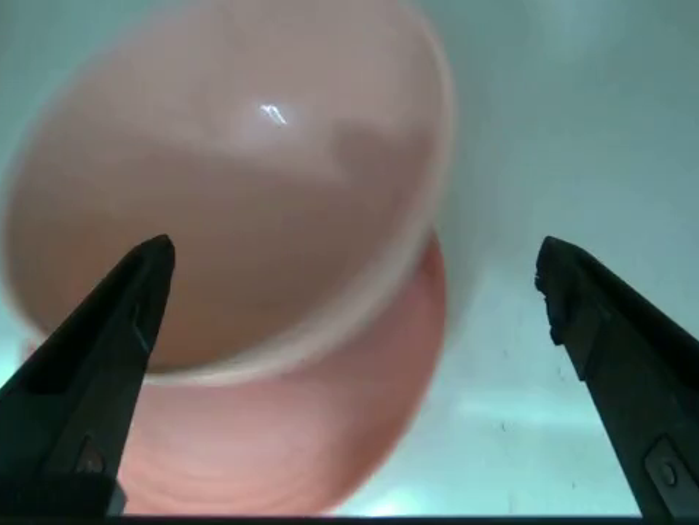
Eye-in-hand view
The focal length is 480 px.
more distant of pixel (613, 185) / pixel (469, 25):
Pixel (469, 25)
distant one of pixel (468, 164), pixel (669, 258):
Pixel (468, 164)
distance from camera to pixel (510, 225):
0.172 metres
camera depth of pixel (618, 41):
0.189 metres
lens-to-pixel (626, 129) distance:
0.172 metres
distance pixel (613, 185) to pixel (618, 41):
0.066 metres
